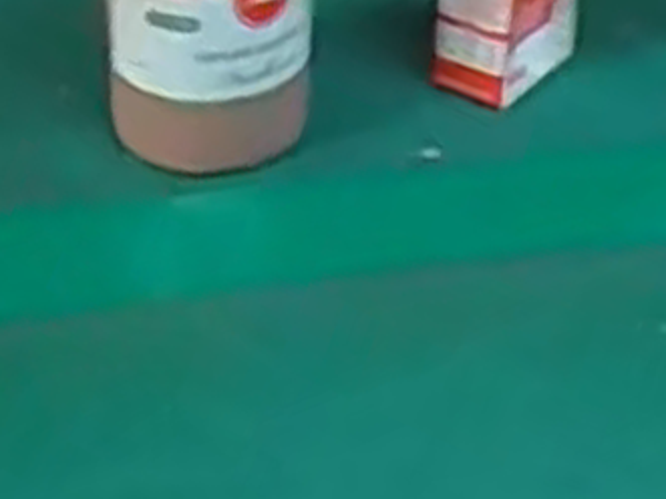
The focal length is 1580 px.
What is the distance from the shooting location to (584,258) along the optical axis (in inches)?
25.53

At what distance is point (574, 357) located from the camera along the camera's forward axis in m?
0.592

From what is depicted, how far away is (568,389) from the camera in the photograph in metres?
0.577

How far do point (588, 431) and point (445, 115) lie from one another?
0.723 ft

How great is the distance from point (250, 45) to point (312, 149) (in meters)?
0.081

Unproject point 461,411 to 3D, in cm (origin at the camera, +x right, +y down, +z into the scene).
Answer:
(4.5, 5.7, 56.2)

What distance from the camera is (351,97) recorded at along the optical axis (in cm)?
74.1

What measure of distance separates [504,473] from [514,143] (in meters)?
0.224

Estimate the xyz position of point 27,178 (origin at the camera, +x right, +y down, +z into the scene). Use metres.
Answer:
(-0.139, -0.032, 0.709)

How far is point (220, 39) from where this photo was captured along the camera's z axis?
0.650m

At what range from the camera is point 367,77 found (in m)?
0.750

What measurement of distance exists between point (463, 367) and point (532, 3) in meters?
0.216

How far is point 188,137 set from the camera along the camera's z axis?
0.699 meters

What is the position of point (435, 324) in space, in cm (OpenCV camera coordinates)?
(3.8, 2.8, 60.0)

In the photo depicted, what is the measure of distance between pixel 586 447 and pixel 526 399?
0.090 feet

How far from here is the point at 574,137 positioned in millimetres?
731

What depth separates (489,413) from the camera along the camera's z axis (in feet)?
1.847
